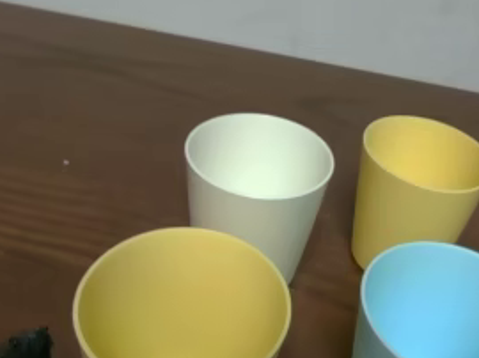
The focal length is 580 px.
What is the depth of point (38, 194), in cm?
36.6
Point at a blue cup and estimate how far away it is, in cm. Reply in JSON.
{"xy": [455, 342], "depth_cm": 27.2}
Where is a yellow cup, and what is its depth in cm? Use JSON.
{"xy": [424, 165], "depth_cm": 35.9}
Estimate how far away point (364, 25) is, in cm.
57.2
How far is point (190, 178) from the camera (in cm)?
28.5
